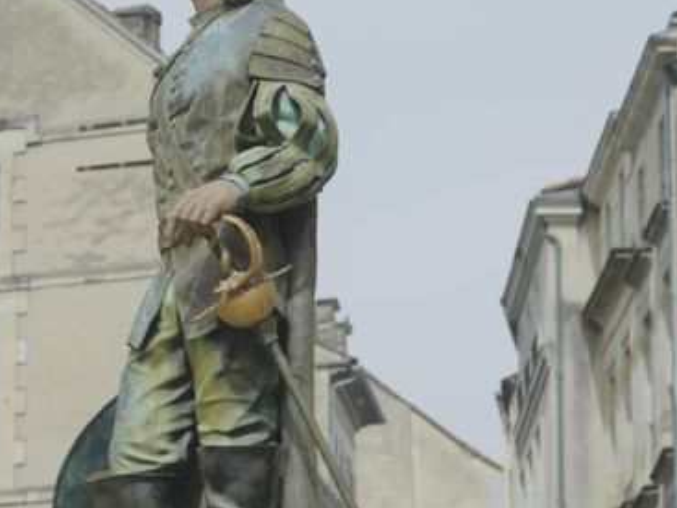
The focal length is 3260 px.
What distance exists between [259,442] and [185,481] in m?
0.24

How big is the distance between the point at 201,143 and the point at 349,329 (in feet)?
189

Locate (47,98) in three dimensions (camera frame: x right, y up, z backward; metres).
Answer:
(-4.09, 2.18, -45.75)

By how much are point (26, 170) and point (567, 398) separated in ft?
27.0

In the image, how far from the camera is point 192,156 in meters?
8.60

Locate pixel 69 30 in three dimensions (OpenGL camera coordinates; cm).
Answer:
(-374, 310, -4528)

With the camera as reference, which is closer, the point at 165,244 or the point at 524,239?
the point at 165,244

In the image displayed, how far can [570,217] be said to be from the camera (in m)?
46.1

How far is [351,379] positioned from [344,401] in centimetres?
131

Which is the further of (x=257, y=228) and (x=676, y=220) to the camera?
(x=676, y=220)

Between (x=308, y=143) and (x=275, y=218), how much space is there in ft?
0.73

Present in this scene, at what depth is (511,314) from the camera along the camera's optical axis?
5551 cm

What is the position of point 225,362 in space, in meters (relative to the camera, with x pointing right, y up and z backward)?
(-0.29, -0.28, -8.37)

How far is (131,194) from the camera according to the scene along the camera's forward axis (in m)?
45.2

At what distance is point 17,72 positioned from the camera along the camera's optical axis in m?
45.8

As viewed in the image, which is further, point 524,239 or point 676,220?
point 524,239

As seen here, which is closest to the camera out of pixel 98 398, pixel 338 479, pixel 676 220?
pixel 338 479

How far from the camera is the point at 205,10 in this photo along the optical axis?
8.86 metres

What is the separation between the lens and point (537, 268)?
49166 millimetres

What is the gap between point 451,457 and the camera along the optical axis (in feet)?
235

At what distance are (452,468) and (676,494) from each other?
36.3 m

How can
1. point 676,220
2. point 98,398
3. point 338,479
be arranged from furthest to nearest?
point 98,398, point 676,220, point 338,479

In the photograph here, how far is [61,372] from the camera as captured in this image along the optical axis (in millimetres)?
44970
